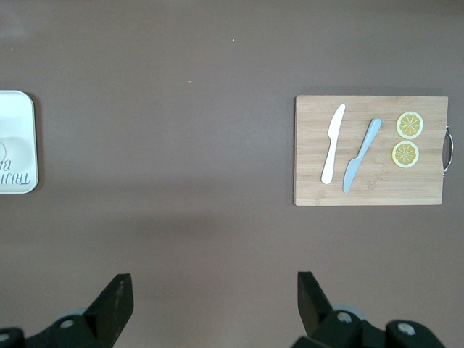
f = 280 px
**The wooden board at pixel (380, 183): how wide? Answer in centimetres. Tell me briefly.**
The wooden board at pixel (380, 183) measures 32.1 cm across.

